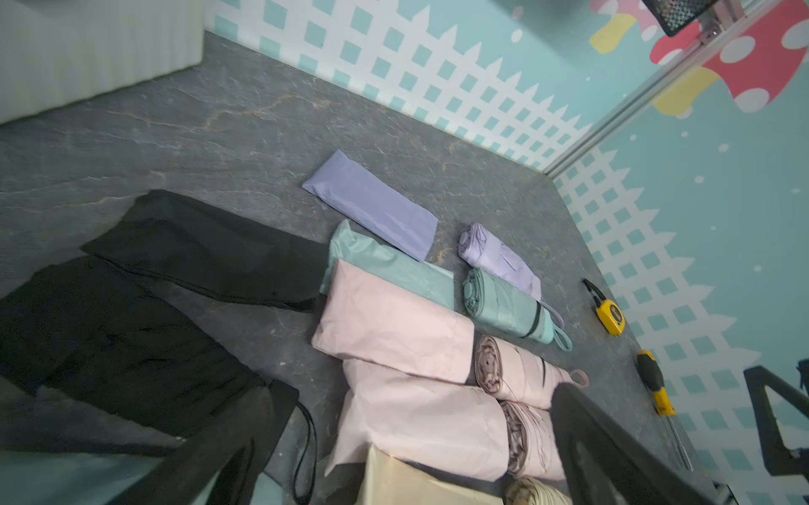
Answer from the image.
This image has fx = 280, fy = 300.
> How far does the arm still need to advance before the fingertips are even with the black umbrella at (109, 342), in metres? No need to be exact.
Something like 0.06 metres.
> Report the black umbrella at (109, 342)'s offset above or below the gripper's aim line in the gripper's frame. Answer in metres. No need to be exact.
The gripper should go 0.04 metres down.
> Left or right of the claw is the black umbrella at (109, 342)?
Should be left.
